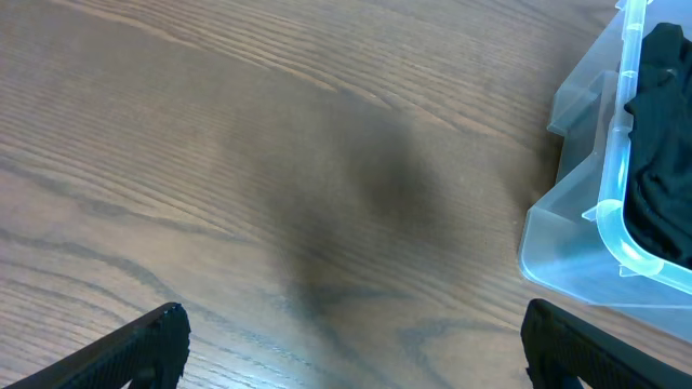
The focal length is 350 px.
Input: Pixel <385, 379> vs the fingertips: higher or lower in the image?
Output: Lower.
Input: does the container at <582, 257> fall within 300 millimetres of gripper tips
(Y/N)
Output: Y.
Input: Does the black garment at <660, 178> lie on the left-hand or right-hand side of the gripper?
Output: Right.
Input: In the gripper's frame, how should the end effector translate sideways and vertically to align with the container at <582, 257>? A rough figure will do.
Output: Right: 15 centimetres; down: 7 centimetres.
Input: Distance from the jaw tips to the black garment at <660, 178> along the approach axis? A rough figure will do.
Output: 13 centimetres.
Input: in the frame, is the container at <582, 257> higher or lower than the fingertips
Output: Higher.
